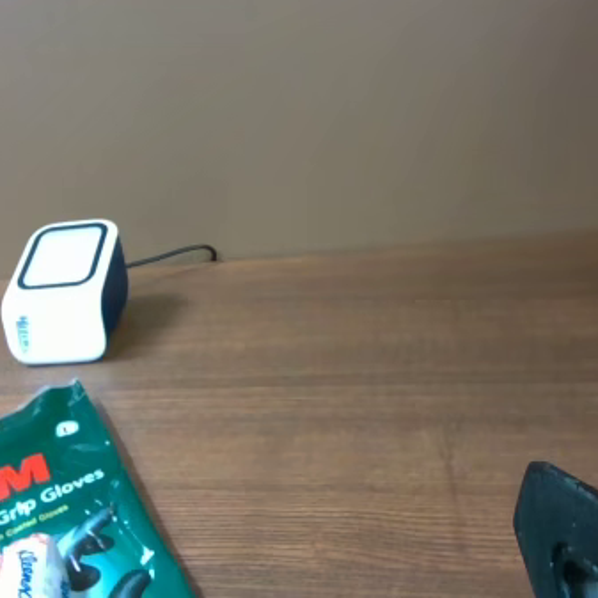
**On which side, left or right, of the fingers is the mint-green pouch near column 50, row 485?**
The mint-green pouch near column 50, row 485? left.

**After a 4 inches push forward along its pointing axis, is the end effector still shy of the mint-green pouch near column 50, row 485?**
Yes.

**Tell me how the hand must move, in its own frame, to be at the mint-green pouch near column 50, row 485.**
Go 4.5 inches to the left, 7.2 inches down and 7.3 inches forward.

